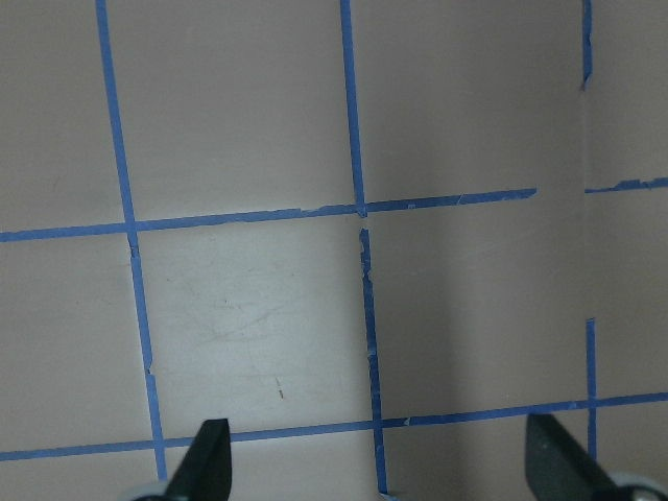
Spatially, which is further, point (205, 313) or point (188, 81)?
point (205, 313)

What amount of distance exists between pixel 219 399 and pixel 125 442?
117 mm

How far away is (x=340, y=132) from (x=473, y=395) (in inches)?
12.72

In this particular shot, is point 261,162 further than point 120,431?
No

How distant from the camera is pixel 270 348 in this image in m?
0.529

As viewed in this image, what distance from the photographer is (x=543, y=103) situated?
49.4 centimetres

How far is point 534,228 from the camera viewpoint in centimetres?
51.6

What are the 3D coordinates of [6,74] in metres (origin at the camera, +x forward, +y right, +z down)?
(0.470, -0.325, -0.170)

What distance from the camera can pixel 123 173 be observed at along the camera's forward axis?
0.491 meters

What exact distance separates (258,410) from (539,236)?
35.9 cm

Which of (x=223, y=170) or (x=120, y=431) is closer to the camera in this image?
(x=223, y=170)

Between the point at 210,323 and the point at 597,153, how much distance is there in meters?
0.443

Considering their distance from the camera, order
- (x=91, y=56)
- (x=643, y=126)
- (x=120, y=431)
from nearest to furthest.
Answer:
1. (x=91, y=56)
2. (x=643, y=126)
3. (x=120, y=431)

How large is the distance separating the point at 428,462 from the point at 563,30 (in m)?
0.483

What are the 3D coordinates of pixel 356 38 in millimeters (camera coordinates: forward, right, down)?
(476, 13, -207)

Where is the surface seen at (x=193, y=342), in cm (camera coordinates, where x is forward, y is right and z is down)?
(52.5, -16.0, 10.0)

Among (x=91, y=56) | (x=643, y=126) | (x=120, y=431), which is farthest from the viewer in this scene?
(x=120, y=431)

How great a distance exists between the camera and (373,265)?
51.8 cm

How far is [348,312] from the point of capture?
52.5 centimetres

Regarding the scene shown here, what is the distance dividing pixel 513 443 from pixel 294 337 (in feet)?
0.915

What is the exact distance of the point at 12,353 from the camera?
0.520m

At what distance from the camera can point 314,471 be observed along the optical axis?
0.556m

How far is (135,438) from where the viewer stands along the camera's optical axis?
54.2 centimetres
